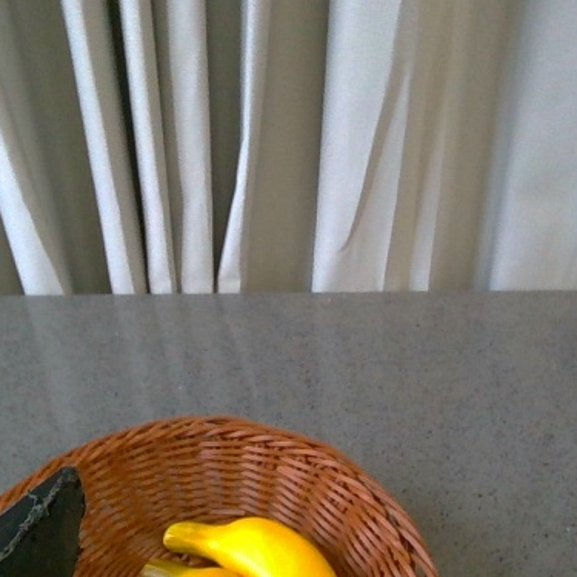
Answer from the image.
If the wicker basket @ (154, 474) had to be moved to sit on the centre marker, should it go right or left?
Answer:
right
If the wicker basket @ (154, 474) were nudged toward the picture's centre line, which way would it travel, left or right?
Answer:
right
